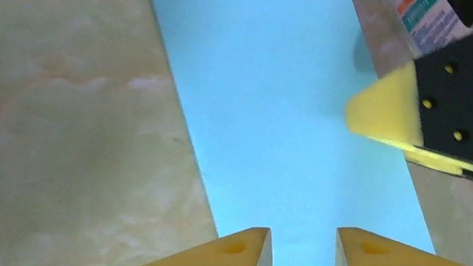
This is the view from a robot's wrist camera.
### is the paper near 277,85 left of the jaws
Yes

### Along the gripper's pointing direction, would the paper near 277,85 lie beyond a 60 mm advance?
Yes

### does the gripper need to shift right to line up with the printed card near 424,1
Yes

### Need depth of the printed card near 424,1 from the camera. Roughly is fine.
~337 mm

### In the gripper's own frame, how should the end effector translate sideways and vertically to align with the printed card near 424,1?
97 mm right, then 25 mm down

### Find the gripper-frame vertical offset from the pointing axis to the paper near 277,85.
24 mm down

